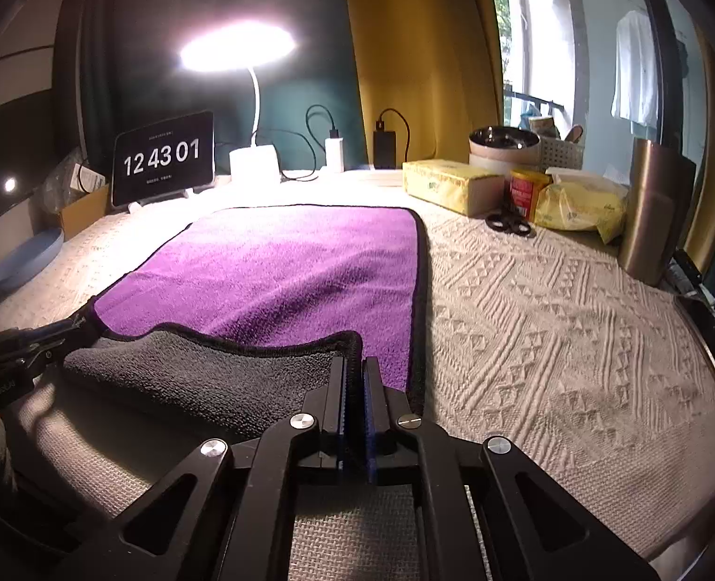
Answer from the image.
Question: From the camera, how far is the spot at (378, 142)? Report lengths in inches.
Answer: 17.3

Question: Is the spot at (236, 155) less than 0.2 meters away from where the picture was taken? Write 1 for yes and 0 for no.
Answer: 0

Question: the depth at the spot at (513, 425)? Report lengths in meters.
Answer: 0.114

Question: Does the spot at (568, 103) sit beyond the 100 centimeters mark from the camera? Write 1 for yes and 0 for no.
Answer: 1

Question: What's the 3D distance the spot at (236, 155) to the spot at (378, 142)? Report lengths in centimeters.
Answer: 26.4

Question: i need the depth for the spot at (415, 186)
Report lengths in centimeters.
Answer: 39.1

